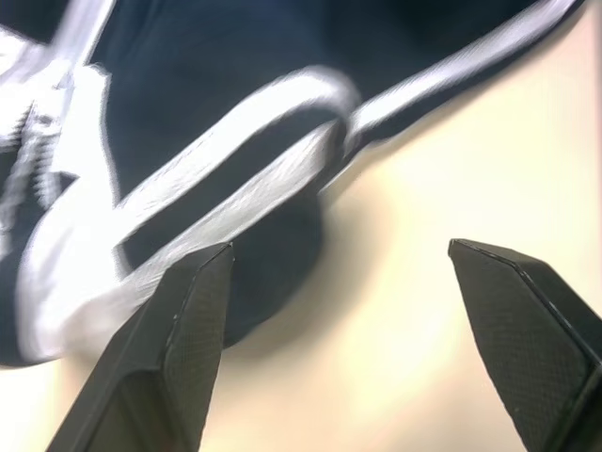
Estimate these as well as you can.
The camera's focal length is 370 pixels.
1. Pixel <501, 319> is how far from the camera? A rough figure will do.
8cm.
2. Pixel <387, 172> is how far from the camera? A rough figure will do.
16cm.
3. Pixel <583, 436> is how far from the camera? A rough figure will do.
6cm.
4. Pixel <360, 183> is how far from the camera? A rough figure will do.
16cm.
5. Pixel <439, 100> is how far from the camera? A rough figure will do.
16cm.
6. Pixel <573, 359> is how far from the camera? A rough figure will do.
6cm.
